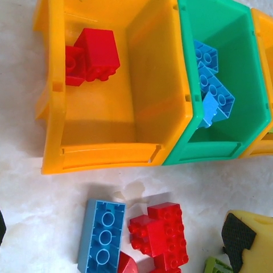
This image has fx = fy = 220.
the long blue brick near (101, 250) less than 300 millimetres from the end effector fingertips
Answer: yes
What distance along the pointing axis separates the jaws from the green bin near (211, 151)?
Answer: In the gripper's forward direction, the gap from the tips to the green bin near (211, 151) measures 15.0 centimetres.
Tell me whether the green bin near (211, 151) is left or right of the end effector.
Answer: To grasp the green bin near (211, 151), the jaws have to slide right.
